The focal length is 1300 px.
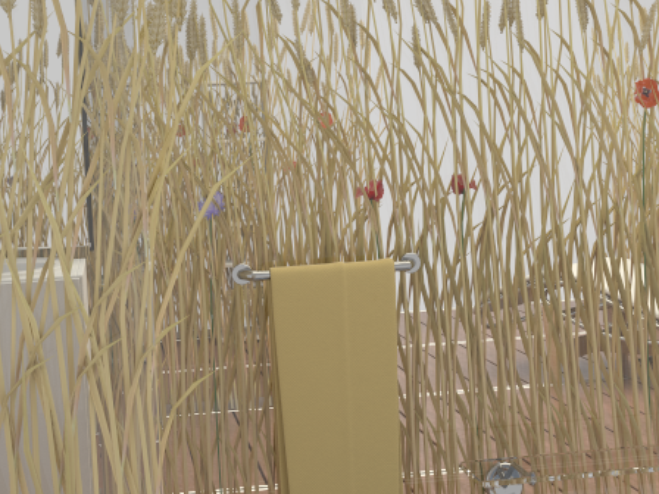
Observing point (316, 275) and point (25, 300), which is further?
point (316, 275)

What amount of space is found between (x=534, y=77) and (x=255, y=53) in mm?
665

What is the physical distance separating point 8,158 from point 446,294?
62.4 inches

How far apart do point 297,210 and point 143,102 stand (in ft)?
1.42

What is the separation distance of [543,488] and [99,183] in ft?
5.88

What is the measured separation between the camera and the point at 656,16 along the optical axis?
3117mm

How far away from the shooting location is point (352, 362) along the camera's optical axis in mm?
2970

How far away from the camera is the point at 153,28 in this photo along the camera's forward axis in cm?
174

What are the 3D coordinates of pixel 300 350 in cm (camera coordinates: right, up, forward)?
(-7, -23, 295)

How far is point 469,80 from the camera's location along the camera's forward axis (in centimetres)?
305

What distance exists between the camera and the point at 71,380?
1710 millimetres

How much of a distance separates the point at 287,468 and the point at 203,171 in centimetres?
69

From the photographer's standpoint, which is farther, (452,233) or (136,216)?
(452,233)

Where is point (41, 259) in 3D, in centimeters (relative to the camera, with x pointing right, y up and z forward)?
(-37, -2, 169)

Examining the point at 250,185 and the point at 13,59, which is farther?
the point at 250,185

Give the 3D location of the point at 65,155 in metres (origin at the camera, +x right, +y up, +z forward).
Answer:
(-0.34, 0.12, 1.69)

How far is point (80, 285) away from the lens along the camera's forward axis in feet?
5.58

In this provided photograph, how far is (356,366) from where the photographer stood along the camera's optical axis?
2973 mm

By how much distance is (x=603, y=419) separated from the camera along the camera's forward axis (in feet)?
10.4

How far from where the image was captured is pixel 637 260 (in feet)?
10.4

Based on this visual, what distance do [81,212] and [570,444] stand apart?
5.87 feet
